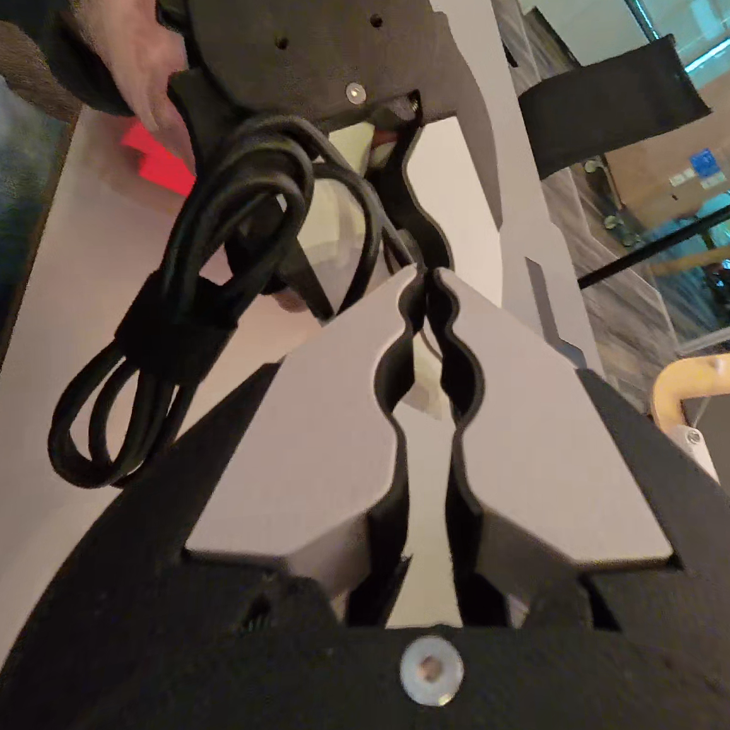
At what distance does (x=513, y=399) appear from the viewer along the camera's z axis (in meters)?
0.09

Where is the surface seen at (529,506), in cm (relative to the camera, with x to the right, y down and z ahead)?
(2.3, 1.9, 7.0)

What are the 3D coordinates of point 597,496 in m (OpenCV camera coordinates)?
(0.033, 0.018, 0.070)

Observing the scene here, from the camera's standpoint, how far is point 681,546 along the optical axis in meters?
0.06

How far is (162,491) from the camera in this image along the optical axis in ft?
0.26

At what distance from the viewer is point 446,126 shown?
155mm

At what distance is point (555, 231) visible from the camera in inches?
35.02

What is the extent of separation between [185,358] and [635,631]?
0.12 meters

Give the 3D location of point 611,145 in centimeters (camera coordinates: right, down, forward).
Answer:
(59.4, -52.5, 110.1)

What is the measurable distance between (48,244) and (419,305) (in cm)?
26.3

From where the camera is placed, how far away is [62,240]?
0.31 m

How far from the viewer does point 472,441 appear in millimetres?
80

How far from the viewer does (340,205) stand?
14.4 cm

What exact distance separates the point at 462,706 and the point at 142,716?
0.03 metres

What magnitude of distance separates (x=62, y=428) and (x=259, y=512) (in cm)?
10.1

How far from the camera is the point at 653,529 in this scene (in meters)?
0.07
